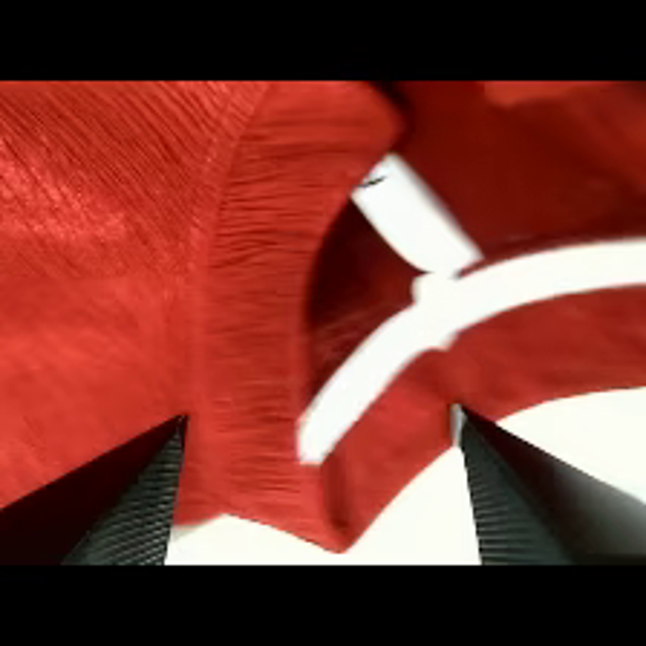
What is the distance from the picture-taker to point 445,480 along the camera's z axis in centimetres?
23.7

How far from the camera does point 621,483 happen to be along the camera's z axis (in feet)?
0.823

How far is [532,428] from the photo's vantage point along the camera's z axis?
0.769ft

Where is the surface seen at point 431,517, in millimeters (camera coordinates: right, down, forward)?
(46, 64, 242)

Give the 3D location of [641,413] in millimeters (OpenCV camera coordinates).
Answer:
(119, 28, 242)

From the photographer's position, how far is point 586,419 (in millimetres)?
239

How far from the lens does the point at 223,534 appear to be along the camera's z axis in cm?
22.8

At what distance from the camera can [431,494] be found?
0.239m

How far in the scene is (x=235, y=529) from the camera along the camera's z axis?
226 millimetres

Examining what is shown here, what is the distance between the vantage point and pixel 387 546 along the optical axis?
238 mm

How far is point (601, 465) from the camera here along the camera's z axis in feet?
0.808
